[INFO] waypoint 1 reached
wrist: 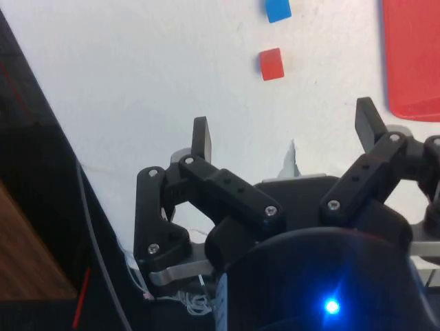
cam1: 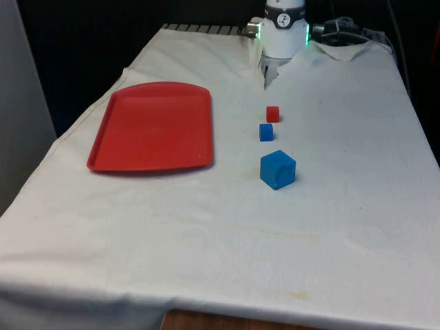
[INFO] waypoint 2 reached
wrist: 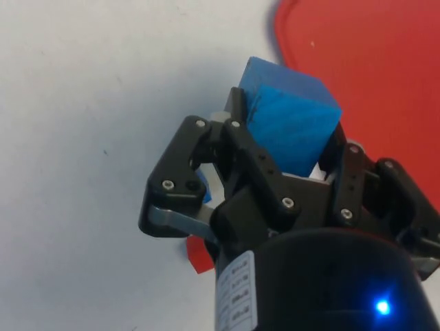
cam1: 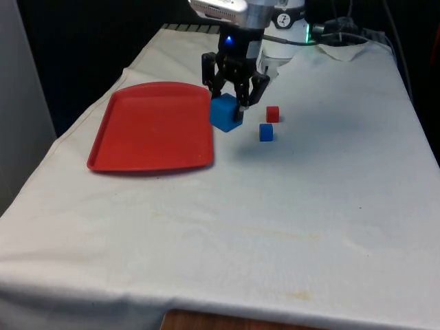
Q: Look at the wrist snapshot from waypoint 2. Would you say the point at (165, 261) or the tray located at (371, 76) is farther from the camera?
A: point at (165, 261)
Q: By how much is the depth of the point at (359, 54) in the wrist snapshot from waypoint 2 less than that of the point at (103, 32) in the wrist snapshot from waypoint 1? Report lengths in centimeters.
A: 21.2
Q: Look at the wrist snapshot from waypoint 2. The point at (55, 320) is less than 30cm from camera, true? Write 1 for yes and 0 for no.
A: 0
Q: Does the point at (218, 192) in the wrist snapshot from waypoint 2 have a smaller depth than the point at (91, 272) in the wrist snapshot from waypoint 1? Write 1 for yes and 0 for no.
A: 1
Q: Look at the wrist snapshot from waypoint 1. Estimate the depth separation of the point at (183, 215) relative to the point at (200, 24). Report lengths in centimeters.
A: 26.6
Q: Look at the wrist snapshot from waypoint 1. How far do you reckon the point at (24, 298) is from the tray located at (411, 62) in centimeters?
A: 110.9
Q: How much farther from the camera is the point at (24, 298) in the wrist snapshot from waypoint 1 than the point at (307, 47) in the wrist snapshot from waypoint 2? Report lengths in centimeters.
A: 81.9
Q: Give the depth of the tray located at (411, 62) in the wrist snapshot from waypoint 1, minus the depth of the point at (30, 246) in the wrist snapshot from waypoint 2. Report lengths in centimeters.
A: 15.5
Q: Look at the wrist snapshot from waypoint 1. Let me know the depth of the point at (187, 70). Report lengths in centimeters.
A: 59.6
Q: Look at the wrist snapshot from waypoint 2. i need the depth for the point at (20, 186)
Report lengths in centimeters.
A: 37.9
